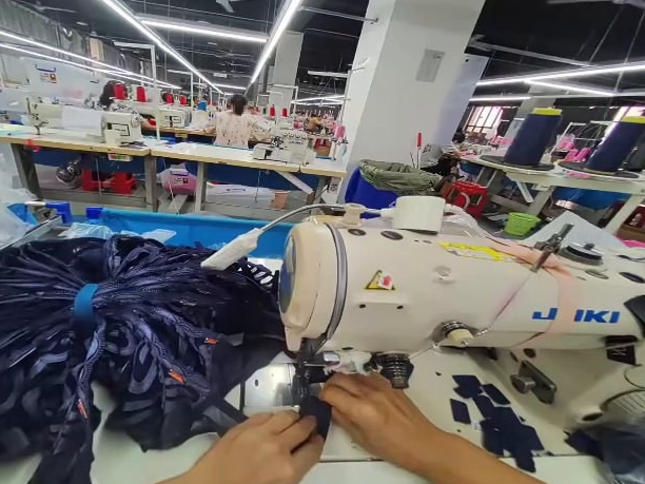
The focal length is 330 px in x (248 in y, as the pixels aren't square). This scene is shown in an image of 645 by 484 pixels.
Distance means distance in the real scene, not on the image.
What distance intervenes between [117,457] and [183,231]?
65.4 cm

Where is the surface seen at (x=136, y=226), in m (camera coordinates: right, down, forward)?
(-0.479, -0.054, 0.805)

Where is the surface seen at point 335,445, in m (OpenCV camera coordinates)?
(0.010, 0.249, 0.315)

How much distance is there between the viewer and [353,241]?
24.5 cm

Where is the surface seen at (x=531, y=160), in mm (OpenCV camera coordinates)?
(330, -174, 577)

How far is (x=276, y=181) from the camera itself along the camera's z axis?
7.503ft

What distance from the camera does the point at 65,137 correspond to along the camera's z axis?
1.731m

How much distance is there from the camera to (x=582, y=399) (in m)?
0.353

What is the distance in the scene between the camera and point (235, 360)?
371 millimetres

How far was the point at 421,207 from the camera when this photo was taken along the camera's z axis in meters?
0.307

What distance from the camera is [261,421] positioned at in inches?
11.03

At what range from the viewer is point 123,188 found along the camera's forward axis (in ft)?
10.466

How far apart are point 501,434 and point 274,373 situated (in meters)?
0.243

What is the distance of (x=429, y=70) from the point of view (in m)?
2.481
